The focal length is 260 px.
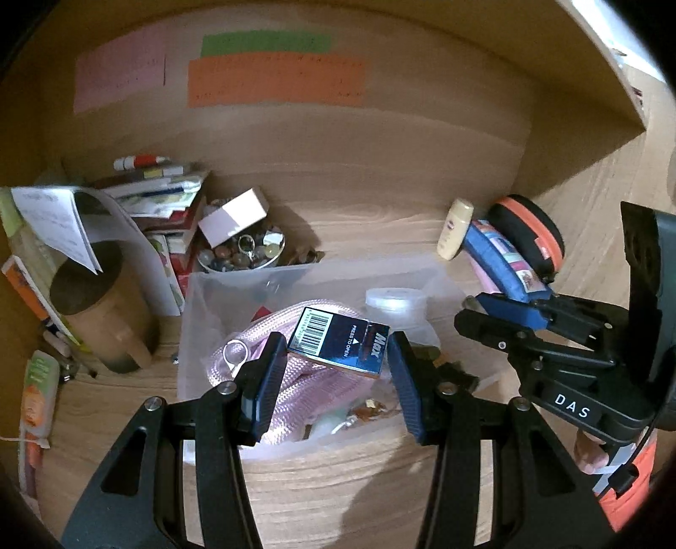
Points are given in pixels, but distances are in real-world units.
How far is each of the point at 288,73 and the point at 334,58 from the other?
55mm

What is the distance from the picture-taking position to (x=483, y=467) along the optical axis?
164mm

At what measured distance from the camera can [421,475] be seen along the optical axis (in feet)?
0.54

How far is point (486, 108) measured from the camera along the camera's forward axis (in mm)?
286

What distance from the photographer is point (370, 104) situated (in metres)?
0.27

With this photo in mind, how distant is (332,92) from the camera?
0.816ft

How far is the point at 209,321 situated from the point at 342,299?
146 millimetres

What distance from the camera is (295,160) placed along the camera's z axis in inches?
11.71

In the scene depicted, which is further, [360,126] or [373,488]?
[360,126]

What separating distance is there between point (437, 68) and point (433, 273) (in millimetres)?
272

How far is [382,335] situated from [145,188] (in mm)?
248

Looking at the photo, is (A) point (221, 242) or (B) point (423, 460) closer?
(B) point (423, 460)

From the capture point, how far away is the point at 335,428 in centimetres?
17.4

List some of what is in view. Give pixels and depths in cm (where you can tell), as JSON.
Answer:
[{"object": "white lidded jar", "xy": [395, 302], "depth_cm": 23.6}, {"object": "cardboard cup", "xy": [102, 321]}, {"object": "clear plastic bin", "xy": [190, 296]}, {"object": "pink braided rope", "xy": [304, 393]}, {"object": "dark blue Max staple box", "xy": [338, 340], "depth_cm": 13.0}]

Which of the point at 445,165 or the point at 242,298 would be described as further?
the point at 445,165

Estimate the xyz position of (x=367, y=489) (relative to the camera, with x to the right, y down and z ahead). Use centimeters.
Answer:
(2.4, 17.6, 15.6)

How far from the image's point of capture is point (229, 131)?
0.25 metres

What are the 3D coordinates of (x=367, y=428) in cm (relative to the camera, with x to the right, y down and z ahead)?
(1.8, 9.3, 13.5)
